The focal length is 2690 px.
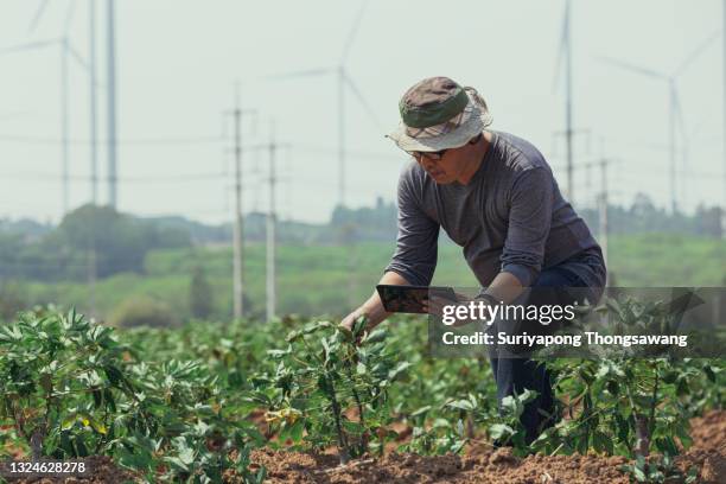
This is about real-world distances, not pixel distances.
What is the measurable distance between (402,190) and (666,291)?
1.67m

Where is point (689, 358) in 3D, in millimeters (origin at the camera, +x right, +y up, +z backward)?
(1122, -401, -9227)

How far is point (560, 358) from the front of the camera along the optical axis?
29.5 feet

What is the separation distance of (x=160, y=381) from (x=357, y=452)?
782 mm

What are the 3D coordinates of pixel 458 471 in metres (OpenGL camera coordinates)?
(0.32, -0.78, -9.08)

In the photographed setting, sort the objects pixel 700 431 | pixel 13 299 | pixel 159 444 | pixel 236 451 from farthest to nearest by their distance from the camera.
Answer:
pixel 13 299
pixel 700 431
pixel 236 451
pixel 159 444

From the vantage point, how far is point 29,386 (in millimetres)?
8984

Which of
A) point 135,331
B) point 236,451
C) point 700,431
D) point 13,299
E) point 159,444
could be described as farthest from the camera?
point 13,299

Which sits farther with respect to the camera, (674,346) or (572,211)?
(572,211)

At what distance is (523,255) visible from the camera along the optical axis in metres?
9.59

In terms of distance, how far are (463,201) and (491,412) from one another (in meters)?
1.49

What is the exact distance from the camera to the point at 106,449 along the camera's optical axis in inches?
359

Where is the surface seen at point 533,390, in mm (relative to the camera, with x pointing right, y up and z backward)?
(611, -535, -9656)

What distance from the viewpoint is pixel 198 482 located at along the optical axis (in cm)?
798

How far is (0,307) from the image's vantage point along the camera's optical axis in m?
62.1

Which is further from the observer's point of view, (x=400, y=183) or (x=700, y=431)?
(x=700, y=431)

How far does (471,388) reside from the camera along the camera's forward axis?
14.3 metres

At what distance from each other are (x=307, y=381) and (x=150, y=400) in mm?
642

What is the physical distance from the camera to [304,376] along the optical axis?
31.2 ft

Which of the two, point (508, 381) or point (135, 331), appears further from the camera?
point (135, 331)

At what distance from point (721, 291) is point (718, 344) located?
51.7 inches

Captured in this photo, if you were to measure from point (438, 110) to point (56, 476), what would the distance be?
1876 mm

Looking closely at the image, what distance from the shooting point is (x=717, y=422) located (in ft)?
52.5
